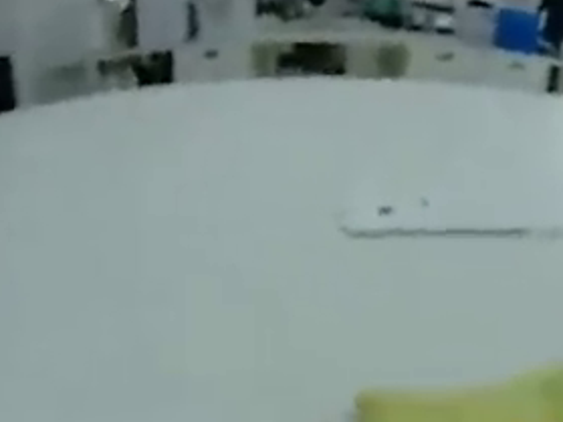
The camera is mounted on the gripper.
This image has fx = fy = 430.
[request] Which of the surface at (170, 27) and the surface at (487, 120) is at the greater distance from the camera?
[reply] The surface at (170, 27)
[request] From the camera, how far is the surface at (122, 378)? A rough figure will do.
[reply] 7 inches
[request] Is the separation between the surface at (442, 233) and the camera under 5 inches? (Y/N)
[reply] N
